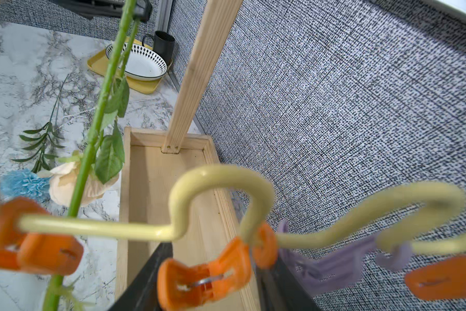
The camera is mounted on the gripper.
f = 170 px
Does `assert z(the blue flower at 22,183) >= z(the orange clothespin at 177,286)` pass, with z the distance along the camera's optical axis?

Yes

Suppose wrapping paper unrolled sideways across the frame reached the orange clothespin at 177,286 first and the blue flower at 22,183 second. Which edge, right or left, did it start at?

Right

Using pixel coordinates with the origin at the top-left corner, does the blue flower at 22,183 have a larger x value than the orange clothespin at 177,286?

No

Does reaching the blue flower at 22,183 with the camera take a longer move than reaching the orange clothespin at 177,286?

Yes

